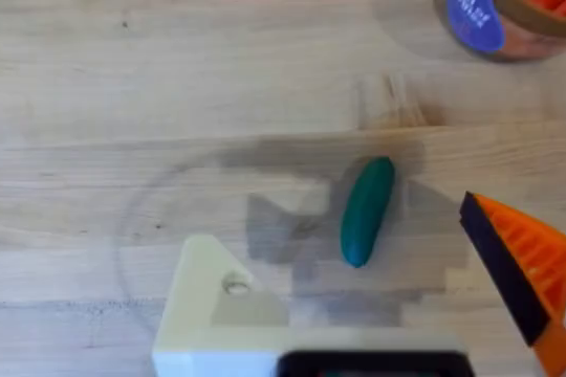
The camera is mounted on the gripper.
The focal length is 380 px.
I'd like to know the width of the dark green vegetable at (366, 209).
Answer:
approx. 3.1cm
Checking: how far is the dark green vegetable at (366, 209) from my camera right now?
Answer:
approx. 29.2cm
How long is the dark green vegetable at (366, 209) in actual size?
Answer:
approx. 8.9cm
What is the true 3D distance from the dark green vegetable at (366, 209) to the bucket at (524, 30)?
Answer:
approx. 15.7cm
